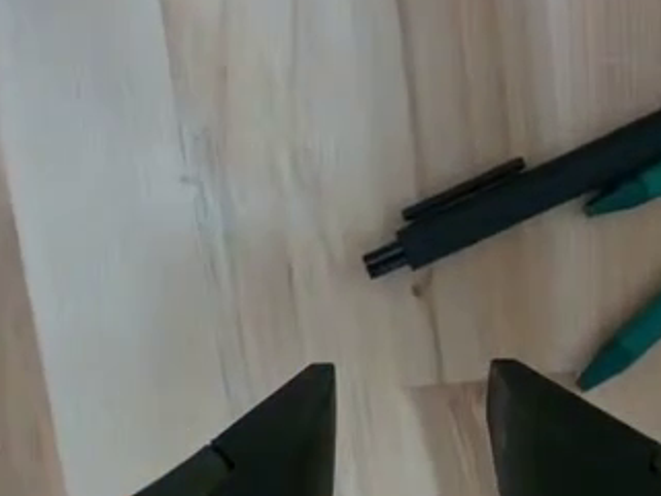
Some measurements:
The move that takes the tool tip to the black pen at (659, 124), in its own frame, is 5.6 centimeters right, 3.8 centimeters up and 5.1 centimeters forward.
